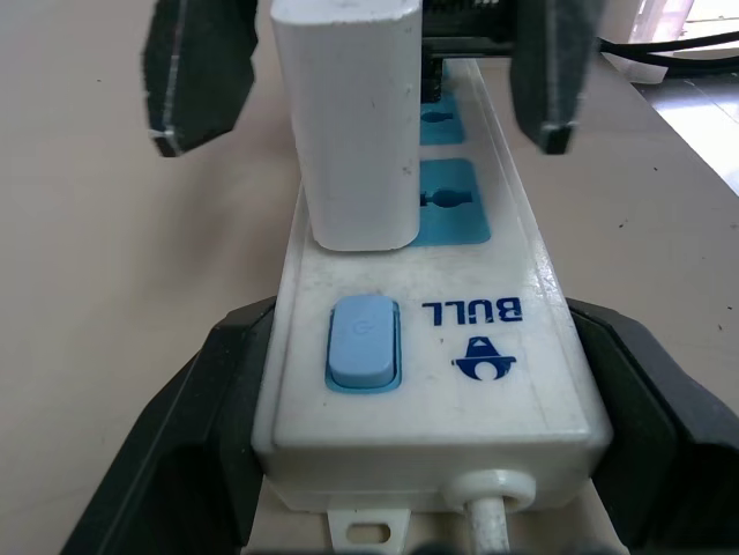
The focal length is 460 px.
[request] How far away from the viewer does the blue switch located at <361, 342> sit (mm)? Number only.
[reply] 80
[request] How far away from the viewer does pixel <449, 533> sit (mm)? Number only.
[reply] 90
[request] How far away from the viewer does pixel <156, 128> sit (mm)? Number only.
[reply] 79
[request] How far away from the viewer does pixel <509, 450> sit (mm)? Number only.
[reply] 71
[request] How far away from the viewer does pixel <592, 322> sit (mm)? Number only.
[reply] 83
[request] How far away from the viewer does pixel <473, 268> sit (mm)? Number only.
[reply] 95
